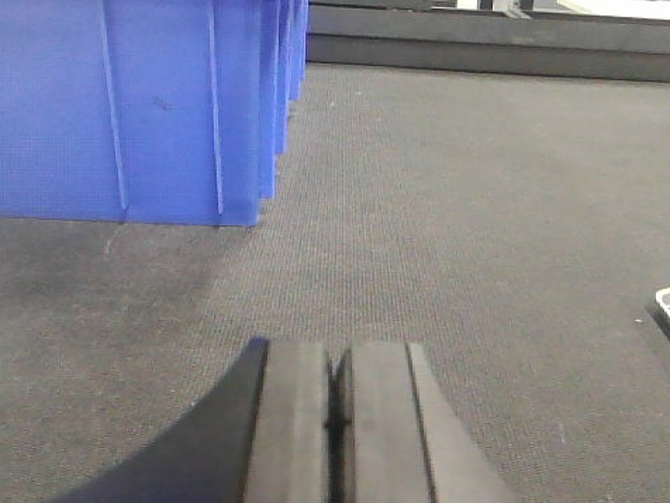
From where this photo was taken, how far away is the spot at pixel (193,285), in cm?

41.6 centimeters.

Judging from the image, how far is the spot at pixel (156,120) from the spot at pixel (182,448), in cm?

39.8 centimeters.

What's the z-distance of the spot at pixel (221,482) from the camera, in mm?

73 millimeters.

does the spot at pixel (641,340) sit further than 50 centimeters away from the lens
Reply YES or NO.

NO.

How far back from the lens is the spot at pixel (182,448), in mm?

82 millimeters.

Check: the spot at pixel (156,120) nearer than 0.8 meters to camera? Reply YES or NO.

YES.

